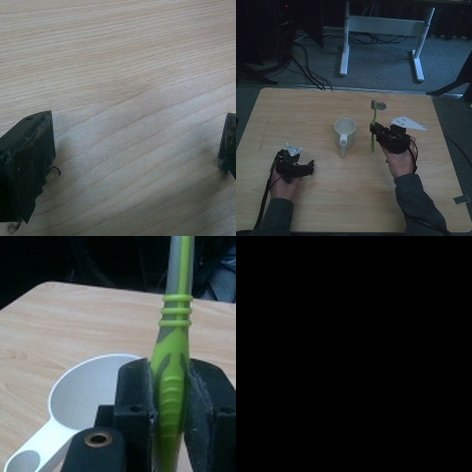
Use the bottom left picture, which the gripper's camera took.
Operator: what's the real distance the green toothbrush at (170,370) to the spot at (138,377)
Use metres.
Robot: about 0.010m
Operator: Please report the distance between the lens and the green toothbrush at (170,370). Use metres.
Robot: about 0.094m
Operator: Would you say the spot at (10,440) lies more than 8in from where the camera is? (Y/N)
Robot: Y
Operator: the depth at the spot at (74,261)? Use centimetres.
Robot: about 153.4cm
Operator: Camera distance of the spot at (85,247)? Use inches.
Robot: about 60.9in
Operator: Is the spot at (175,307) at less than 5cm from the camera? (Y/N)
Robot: N
